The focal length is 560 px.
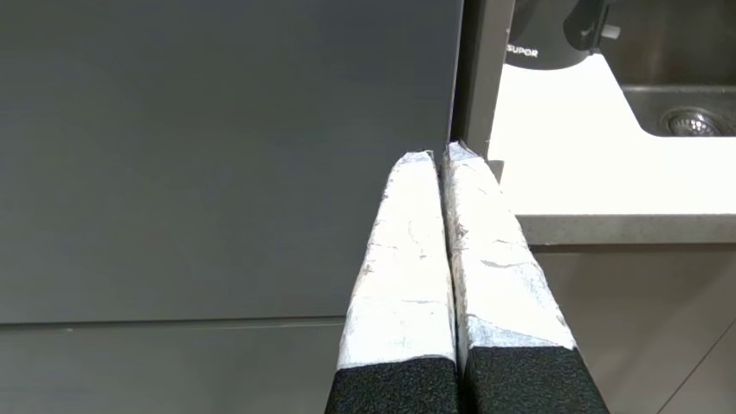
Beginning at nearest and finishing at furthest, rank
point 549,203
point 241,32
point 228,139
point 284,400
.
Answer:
point 241,32
point 228,139
point 549,203
point 284,400

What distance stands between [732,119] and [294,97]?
2.924 ft

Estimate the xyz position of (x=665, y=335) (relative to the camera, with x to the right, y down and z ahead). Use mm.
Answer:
(351, 152, 656)

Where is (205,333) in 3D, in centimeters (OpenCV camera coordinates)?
(-13.5, 10.5, 47.9)

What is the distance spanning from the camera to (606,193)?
0.494 m

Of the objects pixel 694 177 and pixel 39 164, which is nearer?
pixel 39 164

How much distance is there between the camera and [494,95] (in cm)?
40.6

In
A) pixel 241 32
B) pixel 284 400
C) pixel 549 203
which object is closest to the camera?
pixel 241 32

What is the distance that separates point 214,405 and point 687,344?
554mm

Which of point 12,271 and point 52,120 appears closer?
point 52,120

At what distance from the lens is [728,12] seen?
34.11 inches

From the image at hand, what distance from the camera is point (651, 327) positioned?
642mm

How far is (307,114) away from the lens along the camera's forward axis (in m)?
0.311

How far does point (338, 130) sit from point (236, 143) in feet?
0.194

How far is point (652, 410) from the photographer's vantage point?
2.692ft

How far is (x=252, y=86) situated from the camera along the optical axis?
29.7 centimetres

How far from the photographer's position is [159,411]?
0.597 m

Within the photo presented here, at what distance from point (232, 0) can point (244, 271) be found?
0.211 m

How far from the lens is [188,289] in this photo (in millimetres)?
432

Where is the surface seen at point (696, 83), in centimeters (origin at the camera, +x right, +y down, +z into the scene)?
(56.8, -21.3, 95.3)

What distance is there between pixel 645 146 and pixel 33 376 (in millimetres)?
616

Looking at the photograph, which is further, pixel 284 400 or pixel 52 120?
pixel 284 400

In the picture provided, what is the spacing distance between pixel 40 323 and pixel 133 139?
237mm
